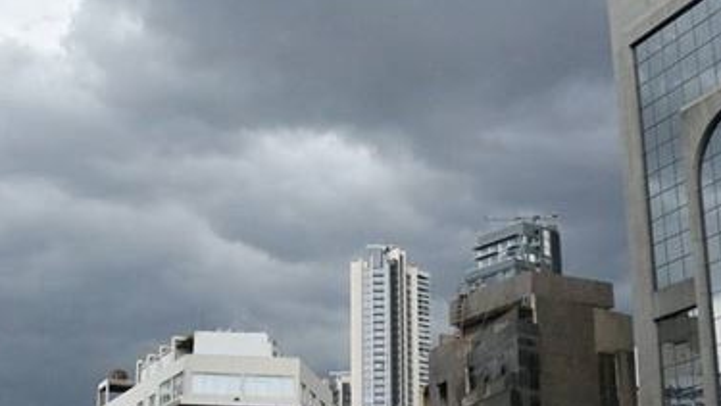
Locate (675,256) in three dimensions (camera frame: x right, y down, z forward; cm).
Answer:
(1329, 230, 5655)

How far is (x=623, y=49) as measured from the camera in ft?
205

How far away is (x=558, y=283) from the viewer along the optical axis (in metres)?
75.3

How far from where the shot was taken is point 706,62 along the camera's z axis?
56745 mm

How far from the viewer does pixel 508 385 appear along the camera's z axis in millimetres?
72049

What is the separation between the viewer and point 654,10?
60.5 metres

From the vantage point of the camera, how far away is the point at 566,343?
7374 cm

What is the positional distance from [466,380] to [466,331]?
342 centimetres

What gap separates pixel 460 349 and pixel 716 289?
89.7 ft

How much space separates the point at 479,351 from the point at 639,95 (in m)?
21.2

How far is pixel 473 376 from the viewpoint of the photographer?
251 feet

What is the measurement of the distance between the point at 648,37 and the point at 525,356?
20.0 m

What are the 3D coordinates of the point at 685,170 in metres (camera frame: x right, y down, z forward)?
(13.65, -1.39, 56.41)

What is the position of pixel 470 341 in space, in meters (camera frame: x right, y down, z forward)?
(6.45, 8.28, 77.83)

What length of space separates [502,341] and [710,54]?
2297 cm

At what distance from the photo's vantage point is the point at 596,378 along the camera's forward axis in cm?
7447

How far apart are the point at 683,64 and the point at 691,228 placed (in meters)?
7.84

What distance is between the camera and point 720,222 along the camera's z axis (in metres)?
53.7
